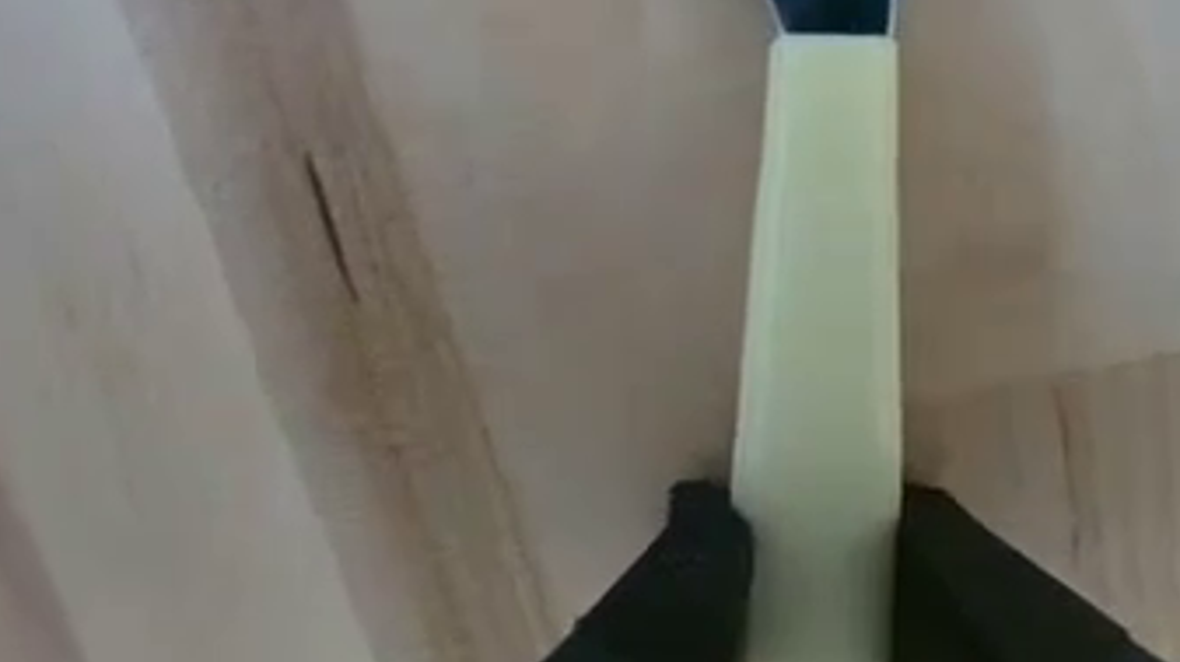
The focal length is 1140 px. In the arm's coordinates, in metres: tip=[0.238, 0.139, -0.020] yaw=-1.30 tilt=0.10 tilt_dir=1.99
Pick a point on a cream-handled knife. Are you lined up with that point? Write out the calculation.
Cream-handled knife: at (831, 159)
Where the gripper would land: (817, 548)
Error right in the image ≈ 0.001 m
Error up in the image ≈ 0.040 m
Image right, in the arm's axes = (cos(yaw), sin(yaw)) = (cos(-1.30), sin(-1.30)) = (0.267, -0.964)
Image up, in the arm's axes = (-sin(yaw), cos(yaw)) = (0.964, 0.267)
Move = error right × image right + error up × image up = 0.001 × (0.267, -0.964) + 0.040 × (0.964, 0.267) = (0.039, 0.010) m
Goal = tip + move = (0.238, 0.139) + (0.039, 0.010) = (0.277, 0.149) m
Length of the move = √(0.039² + 0.010²) = 0.040 m
Lined up (within 0.02 m)? 0.040 ≥ 0.02, so no
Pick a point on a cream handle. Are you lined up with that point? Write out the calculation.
Cream handle: at (817, 422)
Where the gripper would land: (817, 548)
Error right in the image ≈ 0.000 m
Error up in the image ≈ 0.020 m
Image right, in the arm's axes = (cos(yaw), sin(yaw)) = (cos(-1.30), sin(-1.30)) = (0.267, -0.964)
Image up, in the arm's axes = (-sin(yaw), cos(yaw)) = (0.964, 0.267)
Move = error right × image right + error up × image up = 0.000 × (0.267, -0.964) + 0.020 × (0.964, 0.267) = (0.019, 0.005) m
Goal = tip + move = (0.238, 0.139) + (0.019, 0.005) = (0.257, 0.144) m
Length of the move = √(0.019² + 0.005²) = 0.01965 m
Lined up (within 0.02 m)? 0.01965 < 0.02, so yes
